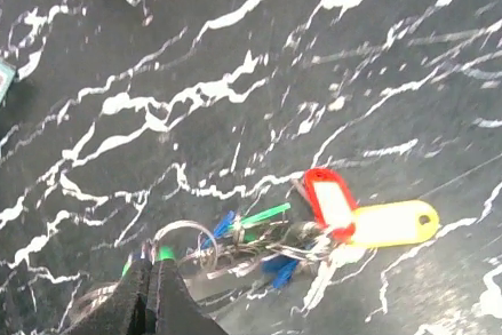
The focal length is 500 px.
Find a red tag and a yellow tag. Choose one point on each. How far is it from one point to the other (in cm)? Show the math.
Red tag: at (327, 189), depth ≈ 27.2 cm
Yellow tag: at (400, 223), depth ≈ 26.0 cm
Offset in the image plane ≈ 4.0 cm
Depth offset = 27.2 - 26.0 = 1.2 cm
Total distance = sqrt(offset in the image plane^2 + depth offset^2) = sqrt(4.0^2 + 1.2^2) = 4.2 cm
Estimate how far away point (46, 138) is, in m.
0.361
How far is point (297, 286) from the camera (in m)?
0.275
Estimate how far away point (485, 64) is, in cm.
26.2
